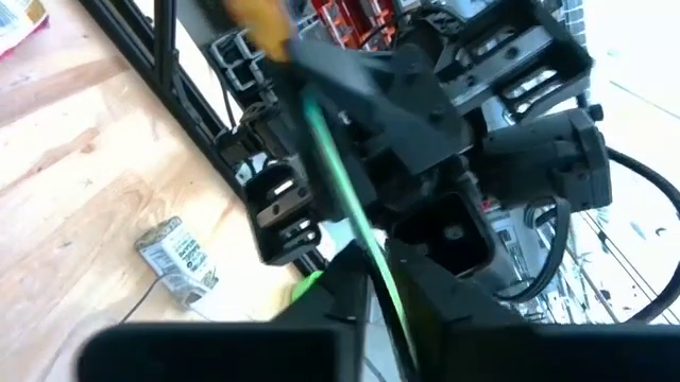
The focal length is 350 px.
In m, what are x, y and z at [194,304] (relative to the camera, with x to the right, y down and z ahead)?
(-0.185, 0.141, 0.429)

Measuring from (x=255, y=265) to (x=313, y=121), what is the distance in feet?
1.624

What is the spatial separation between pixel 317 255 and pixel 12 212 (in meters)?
0.518

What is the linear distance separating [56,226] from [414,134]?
0.353m

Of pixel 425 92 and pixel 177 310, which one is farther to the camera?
pixel 177 310

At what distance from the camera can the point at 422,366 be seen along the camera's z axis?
8.0 cm

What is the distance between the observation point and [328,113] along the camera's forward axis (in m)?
0.129

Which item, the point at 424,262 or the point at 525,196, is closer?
the point at 424,262

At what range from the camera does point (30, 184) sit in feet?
1.025

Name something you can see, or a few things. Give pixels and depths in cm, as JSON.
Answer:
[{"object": "thin green strip", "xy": [345, 196], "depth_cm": 10.9}]

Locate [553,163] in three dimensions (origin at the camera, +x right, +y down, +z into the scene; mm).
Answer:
(130, -18, 208)

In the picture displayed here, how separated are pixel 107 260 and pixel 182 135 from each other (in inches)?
9.10

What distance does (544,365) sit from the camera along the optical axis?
0.038m

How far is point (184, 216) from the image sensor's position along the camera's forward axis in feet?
1.533

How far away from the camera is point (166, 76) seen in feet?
1.579

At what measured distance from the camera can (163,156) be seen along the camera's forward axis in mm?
470

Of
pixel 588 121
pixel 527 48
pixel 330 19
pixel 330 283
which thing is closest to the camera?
pixel 330 283

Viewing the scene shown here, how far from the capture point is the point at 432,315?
70mm
